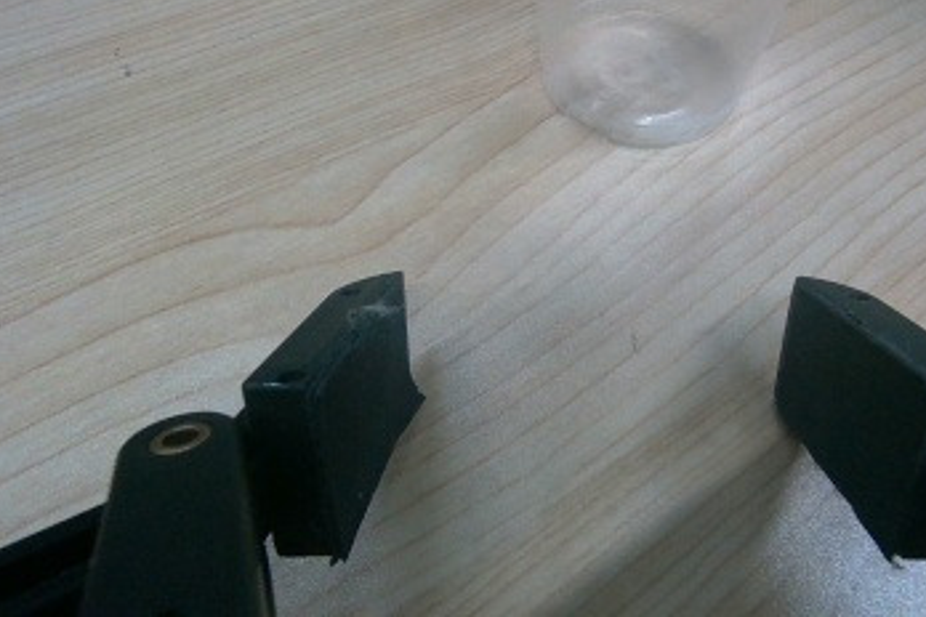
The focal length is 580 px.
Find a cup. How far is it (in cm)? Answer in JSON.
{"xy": [650, 41], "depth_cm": 11.8}
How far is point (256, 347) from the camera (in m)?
0.108
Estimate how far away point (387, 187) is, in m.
0.126
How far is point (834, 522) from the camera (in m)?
0.094
